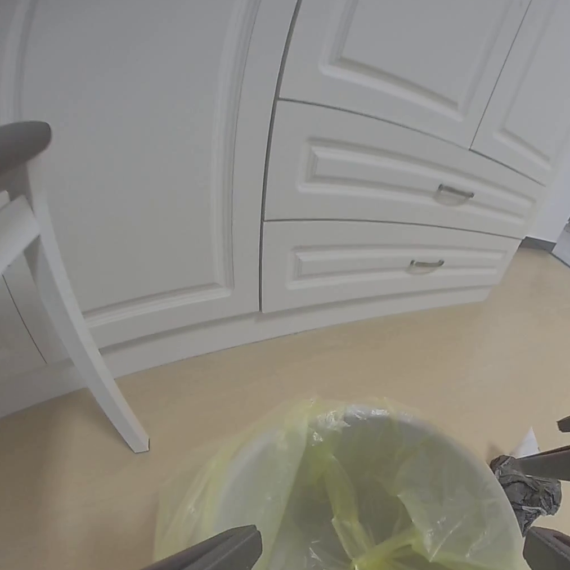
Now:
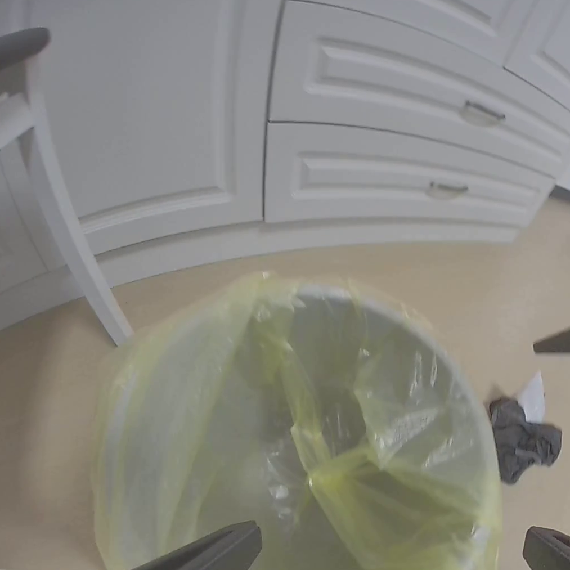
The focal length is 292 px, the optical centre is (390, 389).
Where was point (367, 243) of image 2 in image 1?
[356, 321]
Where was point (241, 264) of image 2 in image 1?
[241, 353]
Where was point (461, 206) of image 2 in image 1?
[438, 278]
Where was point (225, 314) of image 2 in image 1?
[284, 447]
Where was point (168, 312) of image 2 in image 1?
[175, 405]
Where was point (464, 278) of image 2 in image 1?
[448, 344]
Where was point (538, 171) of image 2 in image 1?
[505, 236]
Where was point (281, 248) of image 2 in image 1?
[277, 334]
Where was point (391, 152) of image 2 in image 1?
[376, 239]
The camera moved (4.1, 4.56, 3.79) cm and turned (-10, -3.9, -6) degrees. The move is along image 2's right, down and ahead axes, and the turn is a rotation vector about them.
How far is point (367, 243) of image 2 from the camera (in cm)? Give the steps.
Same point in image 1: (356, 321)
Lens distortion: too large to triangulate
Depth by eye: about 64.3 cm
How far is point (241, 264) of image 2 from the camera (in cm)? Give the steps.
Same point in image 1: (241, 353)
Lens distortion: too large to triangulate
Depth by eye: about 51.0 cm
